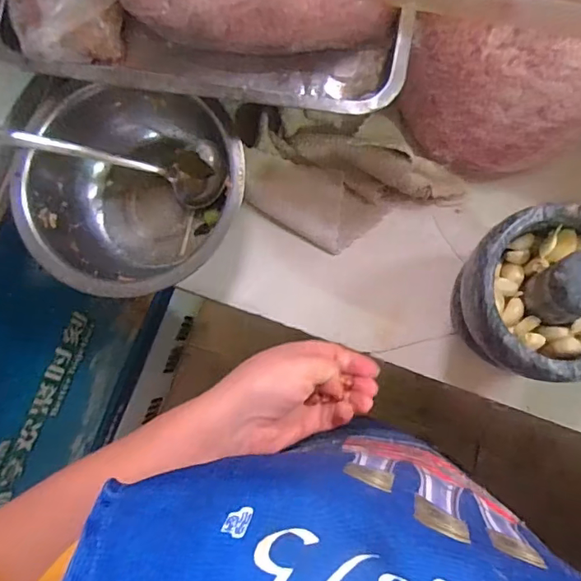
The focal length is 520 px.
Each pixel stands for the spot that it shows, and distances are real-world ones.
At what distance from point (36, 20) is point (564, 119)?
0.467 meters

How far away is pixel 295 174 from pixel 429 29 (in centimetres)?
19.1

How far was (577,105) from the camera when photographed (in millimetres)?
443

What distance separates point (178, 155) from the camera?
0.576 metres

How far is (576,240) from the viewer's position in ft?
1.335

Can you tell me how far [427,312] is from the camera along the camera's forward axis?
52.4cm

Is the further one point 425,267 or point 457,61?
point 425,267

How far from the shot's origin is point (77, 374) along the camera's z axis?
90.0cm

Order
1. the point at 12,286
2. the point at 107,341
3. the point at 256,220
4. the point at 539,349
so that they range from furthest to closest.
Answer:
the point at 107,341 → the point at 12,286 → the point at 256,220 → the point at 539,349

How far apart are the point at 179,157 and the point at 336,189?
0.175 metres

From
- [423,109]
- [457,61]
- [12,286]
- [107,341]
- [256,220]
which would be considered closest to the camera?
[457,61]

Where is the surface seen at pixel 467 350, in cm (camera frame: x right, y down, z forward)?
(18.4, 6.3, 52.1)

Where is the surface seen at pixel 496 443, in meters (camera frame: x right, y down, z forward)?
(0.538, 0.400, 1.300)

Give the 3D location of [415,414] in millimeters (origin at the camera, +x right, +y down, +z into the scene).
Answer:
(352, 346, 1411)

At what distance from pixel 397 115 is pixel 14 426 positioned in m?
0.679

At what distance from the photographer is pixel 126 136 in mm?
563

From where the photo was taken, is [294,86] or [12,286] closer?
[294,86]

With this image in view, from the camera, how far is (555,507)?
1193 millimetres

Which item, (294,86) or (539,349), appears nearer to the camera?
(539,349)

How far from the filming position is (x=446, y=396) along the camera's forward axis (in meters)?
1.370

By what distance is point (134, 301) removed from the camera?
1.002m

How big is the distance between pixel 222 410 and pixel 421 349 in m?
0.242

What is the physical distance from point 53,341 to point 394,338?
52.8 centimetres
